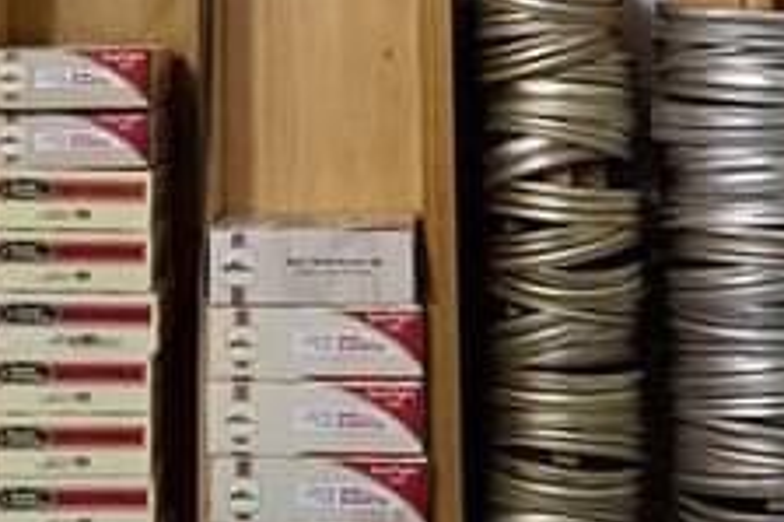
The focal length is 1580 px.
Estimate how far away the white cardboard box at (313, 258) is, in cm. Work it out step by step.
Edge pixels: (207, 263), (418, 264)
Physical size: about 10.9 cm
Apparent size = sqrt((418 - 207)^2 + (264 - 263)^2) = 211 px
Distance from the camera = focal length * physical size / apparent size = 1580 * 10.9 / 211 = 81.6 cm
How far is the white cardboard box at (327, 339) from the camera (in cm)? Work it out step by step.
Edge pixels: (204, 344), (424, 344)
Physical size: about 11.3 cm
Apparent size = 424 - 204 = 220 px
Distance from the camera = focal length * physical size / apparent size = 1580 * 11.3 / 220 = 81.2 cm
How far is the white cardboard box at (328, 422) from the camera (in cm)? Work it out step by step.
Edge pixels: (203, 419), (426, 416)
Physical size: about 11.5 cm
Apparent size = sqrt((426 - 203)^2 + (419 - 416)^2) = 223 px
Distance from the camera = focal length * physical size / apparent size = 1580 * 11.5 / 223 = 81.5 cm
